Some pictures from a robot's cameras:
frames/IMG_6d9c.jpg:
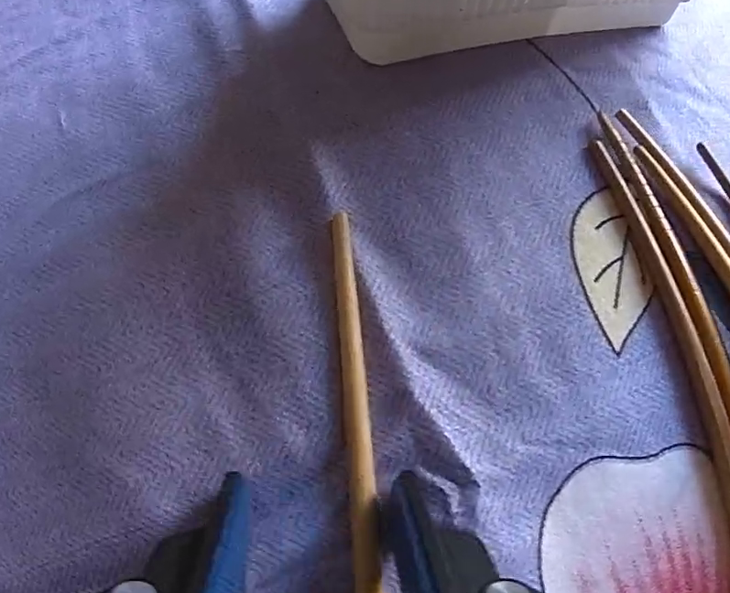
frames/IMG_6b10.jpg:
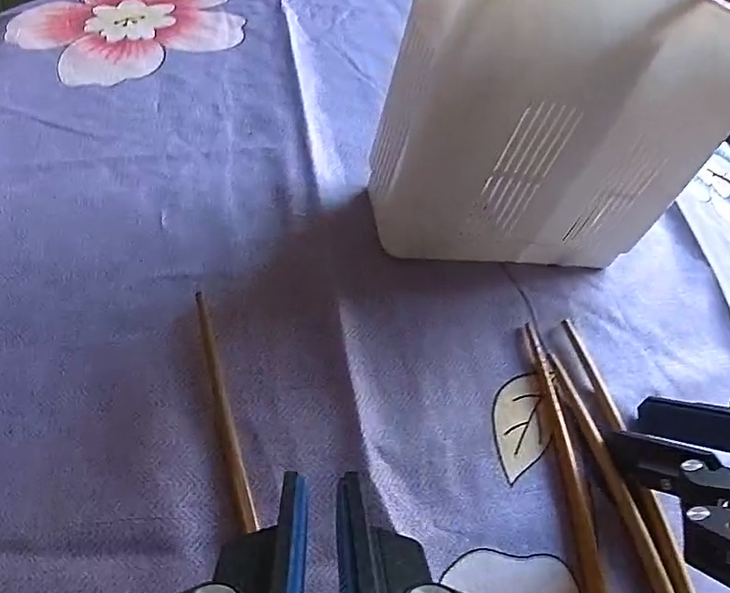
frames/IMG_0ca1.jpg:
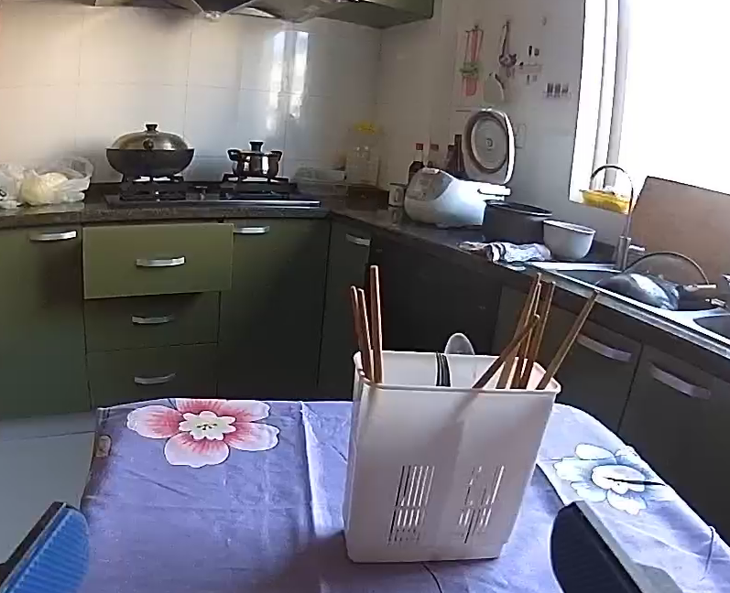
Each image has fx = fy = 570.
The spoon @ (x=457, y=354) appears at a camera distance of 418 millimetres.
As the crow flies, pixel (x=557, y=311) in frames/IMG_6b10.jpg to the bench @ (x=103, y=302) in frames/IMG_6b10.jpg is 197 millimetres.
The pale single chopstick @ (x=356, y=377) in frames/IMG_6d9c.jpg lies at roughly 130 millimetres from the camera.
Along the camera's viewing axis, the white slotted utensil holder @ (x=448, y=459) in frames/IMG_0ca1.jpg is 378 millimetres out.
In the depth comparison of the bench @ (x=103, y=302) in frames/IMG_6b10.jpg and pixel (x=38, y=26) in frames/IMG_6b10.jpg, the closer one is the bench @ (x=103, y=302) in frames/IMG_6b10.jpg.
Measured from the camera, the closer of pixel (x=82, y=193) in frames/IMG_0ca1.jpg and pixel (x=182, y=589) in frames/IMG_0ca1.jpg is pixel (x=182, y=589) in frames/IMG_0ca1.jpg.
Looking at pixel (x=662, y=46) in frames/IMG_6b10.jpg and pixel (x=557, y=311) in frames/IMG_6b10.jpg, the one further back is pixel (x=557, y=311) in frames/IMG_6b10.jpg.
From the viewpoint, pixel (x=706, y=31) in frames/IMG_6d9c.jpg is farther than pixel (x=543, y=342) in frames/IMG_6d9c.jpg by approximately 45 millimetres.
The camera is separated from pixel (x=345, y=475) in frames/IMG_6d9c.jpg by 125 millimetres.
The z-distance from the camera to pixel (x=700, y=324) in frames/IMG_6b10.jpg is 278 millimetres.
